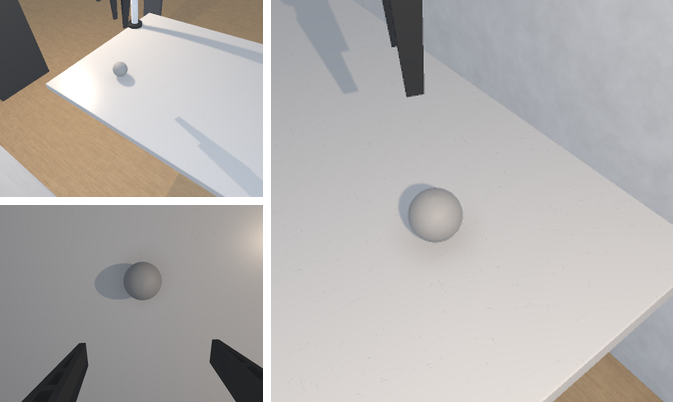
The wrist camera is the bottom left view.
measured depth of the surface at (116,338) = 37.1 centimeters
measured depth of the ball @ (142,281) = 27.2 centimeters
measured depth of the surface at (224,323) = 35.9 centimeters
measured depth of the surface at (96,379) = 39.8 centimeters
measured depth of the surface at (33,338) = 37.3 centimeters
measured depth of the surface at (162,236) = 31.6 centimeters
